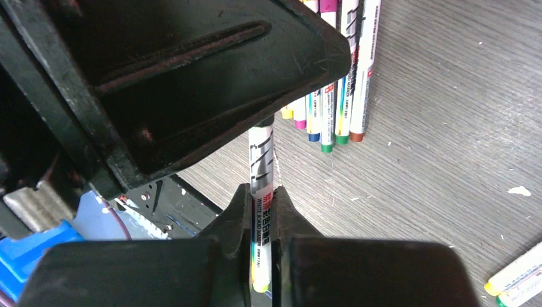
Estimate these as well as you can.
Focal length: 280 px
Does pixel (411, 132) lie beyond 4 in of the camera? yes
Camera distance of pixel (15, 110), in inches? 2.0 in
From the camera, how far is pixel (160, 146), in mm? 73 mm
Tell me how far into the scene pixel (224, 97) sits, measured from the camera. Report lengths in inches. 3.2 in
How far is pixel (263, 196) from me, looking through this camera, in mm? 117 mm
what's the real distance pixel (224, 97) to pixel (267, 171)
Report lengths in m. 0.058 m
